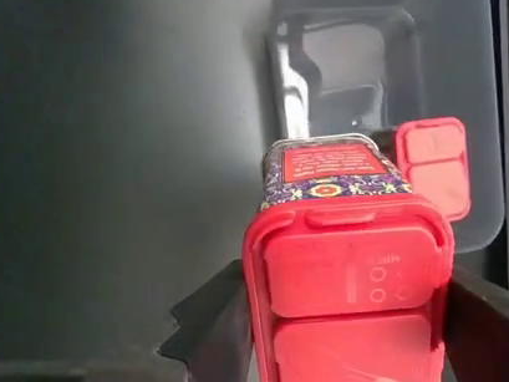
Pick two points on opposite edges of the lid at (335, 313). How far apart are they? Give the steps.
Physical size ≈ 4.2 cm
Opposite edges: (251, 319), (444, 306)
Apparent size = √((444 - 251)² + (319 - 306)²) = 193 px
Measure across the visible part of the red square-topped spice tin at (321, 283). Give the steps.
Physical size ≈ 4.2 cm
Opposite edges: (247, 283), (447, 283)
Apparent size = 447 - 247 = 200 px
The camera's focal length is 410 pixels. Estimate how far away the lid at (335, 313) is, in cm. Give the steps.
Distance from the camera = focal length × physical size / apparent size = 410 × 4.2 / 193 = 8.9 cm
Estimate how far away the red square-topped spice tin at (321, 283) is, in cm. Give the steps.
Distance from the camera = focal length × physical size / apparent size = 410 × 4.2 / 200 = 8.6 cm
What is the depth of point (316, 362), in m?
0.089
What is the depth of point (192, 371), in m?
0.064
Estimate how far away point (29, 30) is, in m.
0.280
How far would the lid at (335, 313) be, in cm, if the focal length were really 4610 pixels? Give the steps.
Distance from the camera = focal length × physical size / apparent size = 4610 × 4.2 / 193 = 100.3 cm
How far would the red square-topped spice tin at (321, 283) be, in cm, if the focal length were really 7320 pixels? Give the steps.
Distance from the camera = focal length × physical size / apparent size = 7320 × 4.2 / 200 = 153.7 cm
